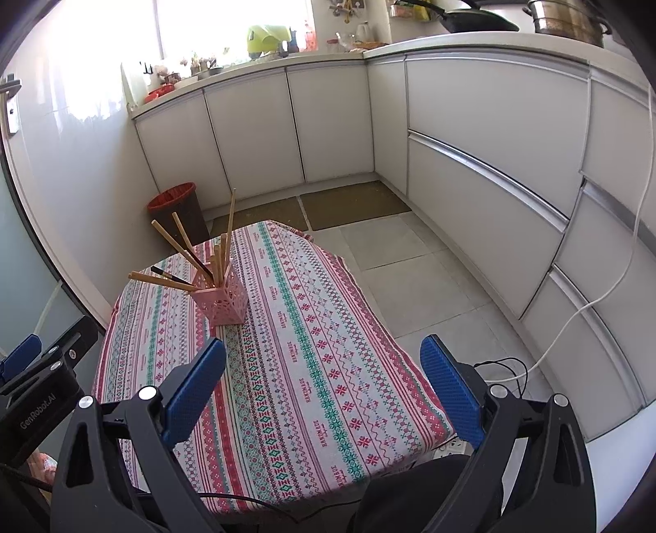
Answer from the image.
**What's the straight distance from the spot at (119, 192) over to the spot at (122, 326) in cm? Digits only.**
64.2

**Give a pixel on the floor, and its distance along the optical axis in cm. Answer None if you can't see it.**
(410, 267), 88.3 centimetres

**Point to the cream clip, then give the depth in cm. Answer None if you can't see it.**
None

